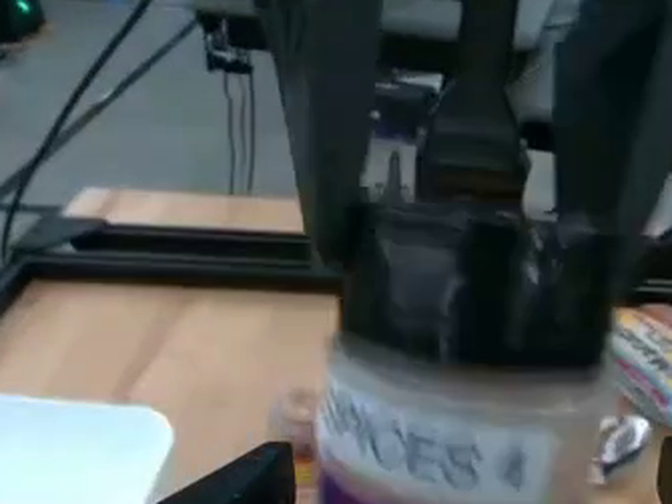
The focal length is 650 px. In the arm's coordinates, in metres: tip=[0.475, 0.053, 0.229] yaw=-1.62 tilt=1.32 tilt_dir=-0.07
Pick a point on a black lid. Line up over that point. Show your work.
Black lid: at (476, 282)
Spot straight below the gripper: (472, 459)
Offset right in the image ~ -0.004 m
Offset up in the image ~ -0.004 m
Image right, in the arm's axes = (cos(yaw), sin(yaw)) = (cos(-1.62), sin(-1.62)) = (-0.049, -0.999)
Image up, in the arm's axes = (-sin(yaw), cos(yaw)) = (0.999, -0.049)
Move = offset right * image right + offset up * image up = -0.004 * (-0.049, -0.999) + (-0.004) * (0.999, -0.049) = (-0.004, 0.004) m
New position = tip + move = (0.475, 0.053) + (-0.004, 0.004) = (0.471, 0.057) m
Distance to move = sqrt((-0.004)**2 + 0.004**2) = 0.006 m
Lined up before moving (within 0.02 m)? 0.006 < 0.02, so yes
